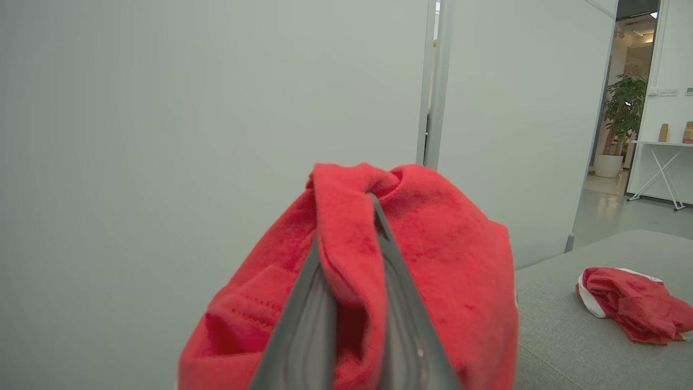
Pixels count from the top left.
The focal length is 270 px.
[request] How far from the camera would you say the seat @ (568, 346) is? In cm, please. Return JSON.
[reply] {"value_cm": 44.2}
[request] How far from the camera would you say the surface at (638, 184) is? In cm, please. Return JSON.
[reply] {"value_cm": 283.5}
[request] How far from the camera would you say the surface at (229, 268) is? In cm, please. Return JSON.
[reply] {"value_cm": 62.4}
[request] How far from the camera would you say the surface at (161, 122) is? In cm, please. Return JSON.
[reply] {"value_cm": 48.3}
[request] How far from the camera would you say the surface at (459, 69) is? In cm, please. Return JSON.
[reply] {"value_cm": 70.2}
[request] How far from the camera would you say the surface at (524, 328) is? In cm, please. Return JSON.
[reply] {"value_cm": 50.0}
